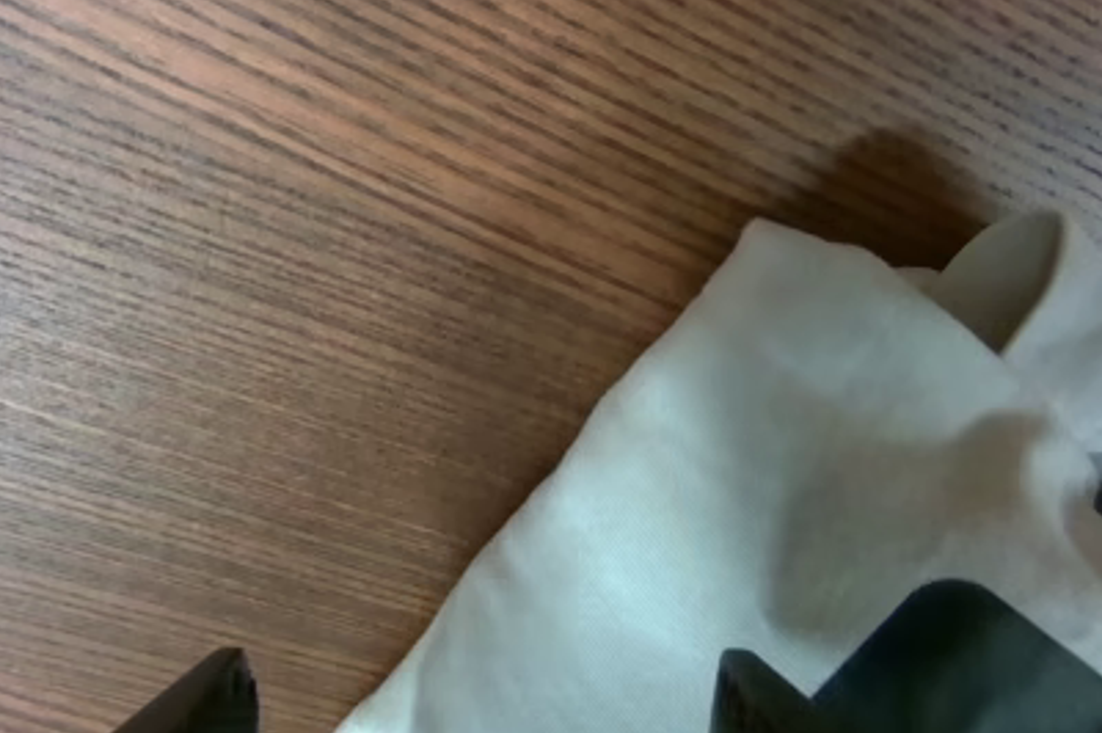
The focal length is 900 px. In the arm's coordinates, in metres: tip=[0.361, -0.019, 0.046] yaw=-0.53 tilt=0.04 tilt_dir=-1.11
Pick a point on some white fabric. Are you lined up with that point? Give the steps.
White fabric: pixel (849, 447)
Where the gripper would land: (474, 417)
Offset right in the image ≈ 0.047 m
Offset up in the image ≈ 0.015 m (measured in the arm's xy plane; from this camera angle, the point appears below the landing spot)
Image right, in the arm's axes = (cos(yaw), sin(yaw)) = (cos(-0.53), sin(-0.53)) = (0.863, -0.506)
Image up, in the arm's axes = (-sin(yaw), cos(yaw)) = (0.506, 0.863)
Move = offset right * image right + offset up * image up = 0.047 * (0.863, -0.506) + 0.015 * (0.506, 0.863) = (0.048, -0.011) m
Target = tip + move = (0.361, -0.019) + (0.048, -0.011) = (0.409, -0.030) m
Length of the move = sqrt(0.048^2 + (-0.011)^2) = 0.049 m
Lined up (within 0.02 m)? 0.049 >= 0.02, so no
